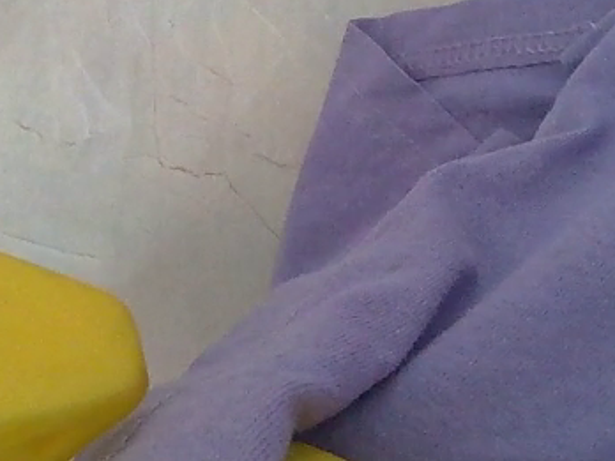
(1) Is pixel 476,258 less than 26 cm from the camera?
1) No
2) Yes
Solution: 2
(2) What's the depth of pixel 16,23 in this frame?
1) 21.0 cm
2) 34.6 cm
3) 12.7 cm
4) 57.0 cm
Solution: 2
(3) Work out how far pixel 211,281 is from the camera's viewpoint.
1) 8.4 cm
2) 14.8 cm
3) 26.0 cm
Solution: 3
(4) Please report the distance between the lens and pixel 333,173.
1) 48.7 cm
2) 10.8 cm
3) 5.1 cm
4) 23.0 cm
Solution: 4
